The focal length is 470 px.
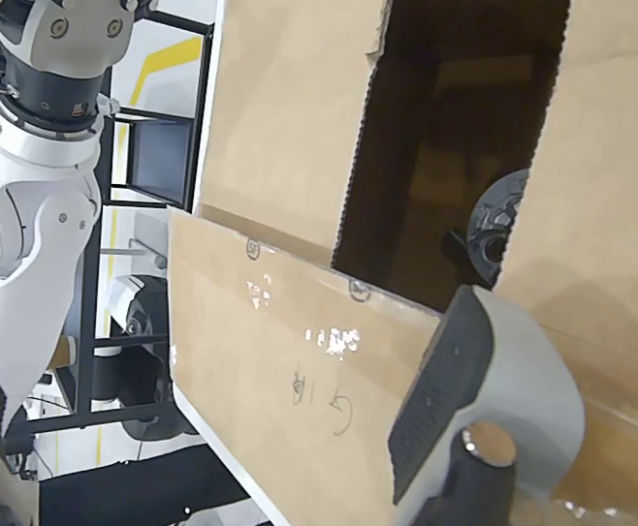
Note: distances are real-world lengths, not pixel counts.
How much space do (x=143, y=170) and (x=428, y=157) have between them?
67.85 inches

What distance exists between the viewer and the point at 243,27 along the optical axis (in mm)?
242

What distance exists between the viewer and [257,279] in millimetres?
208

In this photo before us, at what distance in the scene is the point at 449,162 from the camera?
333 millimetres

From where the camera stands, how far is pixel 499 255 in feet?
0.871

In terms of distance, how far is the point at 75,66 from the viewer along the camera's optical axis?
23.8 cm

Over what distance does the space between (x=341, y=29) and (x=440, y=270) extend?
0.187 meters

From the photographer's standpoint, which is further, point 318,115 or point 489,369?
point 318,115

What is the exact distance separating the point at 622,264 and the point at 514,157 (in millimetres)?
196

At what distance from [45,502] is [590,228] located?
1043 millimetres

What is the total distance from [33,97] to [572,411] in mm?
283

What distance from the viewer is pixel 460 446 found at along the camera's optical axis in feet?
0.257

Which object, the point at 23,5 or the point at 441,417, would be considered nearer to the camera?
the point at 441,417

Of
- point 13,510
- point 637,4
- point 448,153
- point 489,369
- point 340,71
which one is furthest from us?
point 448,153

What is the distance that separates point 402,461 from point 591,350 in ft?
0.212

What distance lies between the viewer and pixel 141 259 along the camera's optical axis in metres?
1.912

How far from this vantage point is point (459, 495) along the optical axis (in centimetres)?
7.2

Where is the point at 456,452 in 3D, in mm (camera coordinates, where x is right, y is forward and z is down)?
(21, 77, 30)

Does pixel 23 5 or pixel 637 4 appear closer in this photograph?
pixel 637 4

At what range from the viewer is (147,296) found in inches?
56.73

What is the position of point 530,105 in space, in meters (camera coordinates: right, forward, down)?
(0.123, 0.297, -0.092)

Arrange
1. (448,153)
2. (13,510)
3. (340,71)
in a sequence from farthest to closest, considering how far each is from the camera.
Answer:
(448,153)
(340,71)
(13,510)

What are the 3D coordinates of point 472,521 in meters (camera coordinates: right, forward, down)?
(0.022, 0.070, 0.037)
